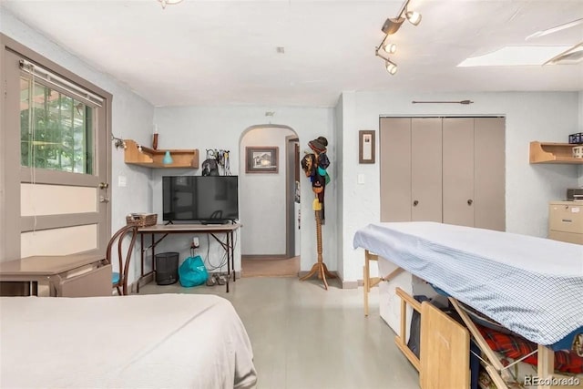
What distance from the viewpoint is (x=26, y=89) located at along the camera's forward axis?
202 cm

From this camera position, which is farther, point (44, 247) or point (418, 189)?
point (418, 189)

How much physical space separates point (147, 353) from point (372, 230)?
1.91 metres

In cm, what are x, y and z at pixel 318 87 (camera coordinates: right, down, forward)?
(31, -124, 323)

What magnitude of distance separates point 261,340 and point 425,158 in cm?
283

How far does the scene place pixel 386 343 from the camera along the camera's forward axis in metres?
2.14

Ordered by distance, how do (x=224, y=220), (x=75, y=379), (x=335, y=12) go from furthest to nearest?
(x=224, y=220), (x=335, y=12), (x=75, y=379)

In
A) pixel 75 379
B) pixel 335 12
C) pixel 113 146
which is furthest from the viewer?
pixel 113 146

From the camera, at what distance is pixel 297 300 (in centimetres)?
308

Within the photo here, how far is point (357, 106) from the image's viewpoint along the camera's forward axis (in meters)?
3.50

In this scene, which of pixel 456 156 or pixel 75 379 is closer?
pixel 75 379

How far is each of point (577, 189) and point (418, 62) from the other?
246 centimetres

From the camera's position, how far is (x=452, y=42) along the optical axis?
2.28 metres

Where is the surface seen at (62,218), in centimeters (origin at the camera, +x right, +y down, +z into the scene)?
(-189, 20, 231)

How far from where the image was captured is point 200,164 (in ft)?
12.9

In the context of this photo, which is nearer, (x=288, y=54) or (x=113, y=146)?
(x=288, y=54)

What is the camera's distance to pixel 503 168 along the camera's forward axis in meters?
3.51

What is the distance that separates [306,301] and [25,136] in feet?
9.17

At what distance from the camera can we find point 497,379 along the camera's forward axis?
3.66ft

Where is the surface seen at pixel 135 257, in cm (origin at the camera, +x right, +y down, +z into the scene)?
(-193, 78, 345)

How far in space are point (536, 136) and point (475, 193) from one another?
1.05 metres

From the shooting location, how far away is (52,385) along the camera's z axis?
65cm

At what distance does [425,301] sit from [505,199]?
2769 millimetres
